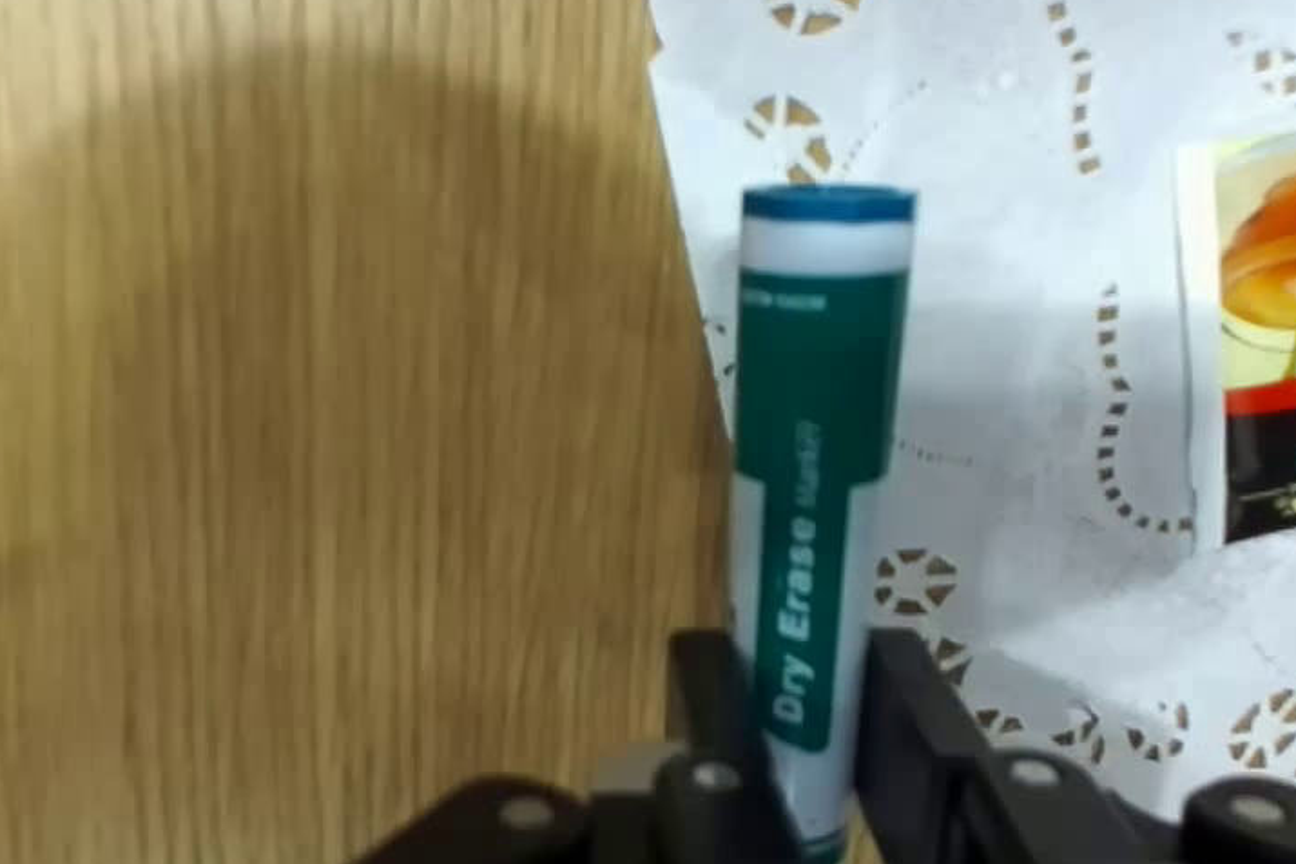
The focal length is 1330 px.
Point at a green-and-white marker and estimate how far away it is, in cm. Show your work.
Pixel: (825, 230)
Opposite edges: (733, 516), (873, 527)
Apparent size = sqrt((873 - 733)^2 + (527 - 516)^2) = 140 px
Physical size: about 1.5 cm
Depth = focal length * physical size / apparent size = 1330 * 1.5 / 140 = 14.2 cm
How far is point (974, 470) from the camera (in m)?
0.192
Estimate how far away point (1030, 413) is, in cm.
19.1
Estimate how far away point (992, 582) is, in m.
0.199
